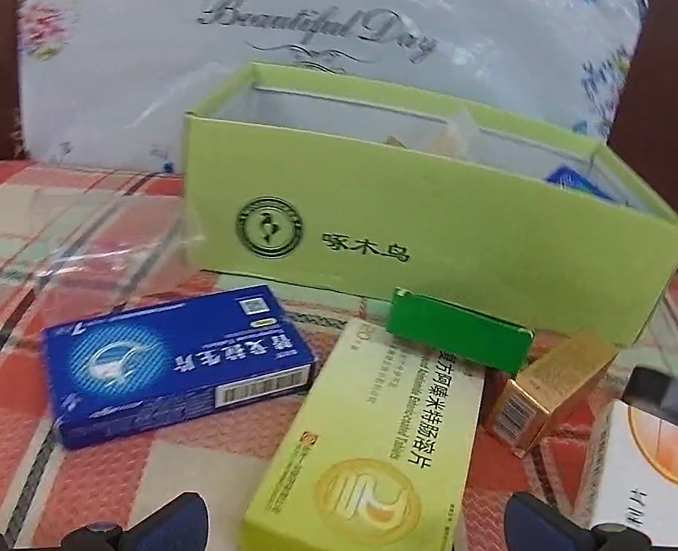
[request] How much distance separates the camera from the open lime-green cardboard box seen at (420, 237)?
[reply] 27.6 centimetres.
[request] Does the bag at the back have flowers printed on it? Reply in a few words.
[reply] Yes, it does
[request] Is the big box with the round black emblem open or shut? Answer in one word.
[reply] Open
[request] quick q: the small green carton seen at (459, 328) under 16 centimetres from the cam? True or false?
[reply] false
[request] How far apart are the small green carton seen at (459, 328) and the long yellow-green carton seen at (371, 462) in real space, point to point?
[reply] Roughly 7.1 centimetres.
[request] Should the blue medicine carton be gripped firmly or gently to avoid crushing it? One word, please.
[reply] Gently
